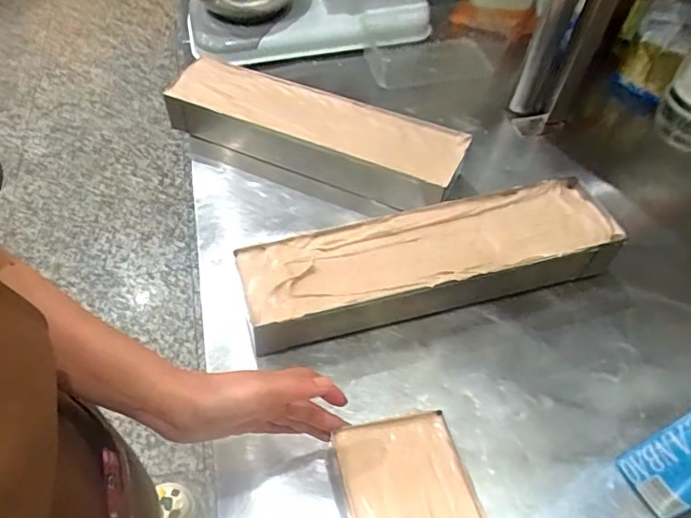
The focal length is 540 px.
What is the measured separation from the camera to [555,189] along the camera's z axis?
2.214 ft

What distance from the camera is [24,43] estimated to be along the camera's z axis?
2352 millimetres

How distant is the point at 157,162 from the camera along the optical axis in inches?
75.50

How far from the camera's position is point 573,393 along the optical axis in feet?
1.900

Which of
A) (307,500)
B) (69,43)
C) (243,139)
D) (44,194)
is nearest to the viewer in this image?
(307,500)

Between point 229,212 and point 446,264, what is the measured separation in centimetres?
28.0

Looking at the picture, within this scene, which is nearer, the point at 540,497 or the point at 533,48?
the point at 540,497

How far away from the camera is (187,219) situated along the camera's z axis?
1.737 m

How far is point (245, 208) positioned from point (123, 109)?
1.681 meters

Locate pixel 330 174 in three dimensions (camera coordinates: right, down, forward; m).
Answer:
(-0.023, -0.110, 0.716)

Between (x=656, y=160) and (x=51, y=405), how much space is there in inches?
35.02

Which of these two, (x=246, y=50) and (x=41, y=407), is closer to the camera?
(x=41, y=407)

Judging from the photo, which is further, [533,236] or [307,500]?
[533,236]

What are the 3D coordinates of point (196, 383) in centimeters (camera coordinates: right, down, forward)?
(-10.7, 8.9, 37.1)

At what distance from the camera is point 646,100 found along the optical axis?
88.3cm

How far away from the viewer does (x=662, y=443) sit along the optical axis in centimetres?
47.7

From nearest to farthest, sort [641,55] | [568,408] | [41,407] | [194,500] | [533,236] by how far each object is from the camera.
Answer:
[41,407] → [568,408] → [533,236] → [641,55] → [194,500]

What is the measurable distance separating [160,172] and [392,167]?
4.742 ft

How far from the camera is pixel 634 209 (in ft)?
2.366

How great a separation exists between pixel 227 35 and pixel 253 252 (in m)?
0.469

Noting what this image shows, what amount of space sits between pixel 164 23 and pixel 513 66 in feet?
7.136

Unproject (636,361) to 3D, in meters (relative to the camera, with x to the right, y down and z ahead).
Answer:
(0.290, 0.106, 0.607)

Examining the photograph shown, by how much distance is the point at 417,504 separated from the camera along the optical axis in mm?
438
